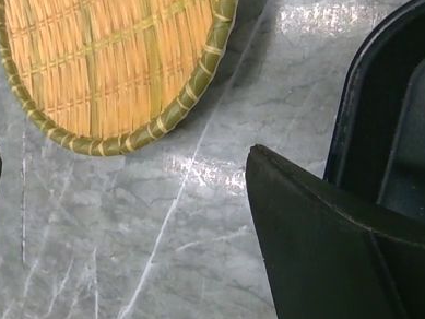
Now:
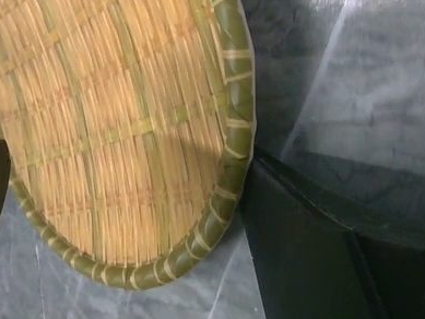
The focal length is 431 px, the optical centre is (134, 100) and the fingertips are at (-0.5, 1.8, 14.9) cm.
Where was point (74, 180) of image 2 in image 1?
[76, 80]
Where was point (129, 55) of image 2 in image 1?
out of view
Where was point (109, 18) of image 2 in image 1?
out of view
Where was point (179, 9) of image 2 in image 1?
out of view
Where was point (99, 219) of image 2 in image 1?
[98, 106]
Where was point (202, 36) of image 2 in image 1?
out of view
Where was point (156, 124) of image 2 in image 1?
[157, 19]
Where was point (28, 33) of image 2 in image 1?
out of view
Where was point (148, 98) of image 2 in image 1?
[151, 0]
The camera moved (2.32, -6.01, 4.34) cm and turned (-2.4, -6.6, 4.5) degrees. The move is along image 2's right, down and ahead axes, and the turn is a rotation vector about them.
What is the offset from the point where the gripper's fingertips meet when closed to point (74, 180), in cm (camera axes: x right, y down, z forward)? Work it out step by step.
In image 1: (76, 80)
Lens distortion: small
Without the rotation = (76, 80) rotated by (2.4, 6.6, -4.5) degrees = (124, 65)
Shift in y = 65 - 180 = -115 px
Pixels from centre = 65 - 100 = -35 px
Depth = (focal length · move down - pixels from centre · move ahead) / shift = (431 · (-6.01) - (-35) · 4.34) / (-115) = (-2590.31 - (-151.9)) / (-115) = -2438.41 / (-115) = 21.2 cm
Right of the camera = (x - centre x) · depth / focal length = (74 - 134) · 21.2 / 431 = -3.0 cm
Down from the camera = (y - centre y) · depth / focal length = (180 - 100) · 21.2 / 431 = 3.9 cm
Offset = (right, down, depth) - fingertips = (-3.0, 3.9, 21.2) - (-0.5, 1.8, 14.9) = (-2.5, 2.1, 6.3) cm
If I closed now, would that point be between the fingertips? no
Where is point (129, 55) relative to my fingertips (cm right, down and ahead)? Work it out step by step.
In image 1: out of view, so can't triangulate
Depth by eye ≈ 17.2 cm
Right of the camera = (x - centre x) · depth / focal length = (129 - 134) · 17.2 / 431 = -0.2 cm
Down from the camera = (y - centre y) · depth / focal length = (55 - 100) · 17.2 / 431 = -1.8 cm
Offset = (right, down, depth) - fingertips = (-0.2, -1.8, 17.2) - (-0.5, 1.8, 14.9) = (0.3, -3.6, 2.3) cm
If I closed now, would that point be between the fingertips? no
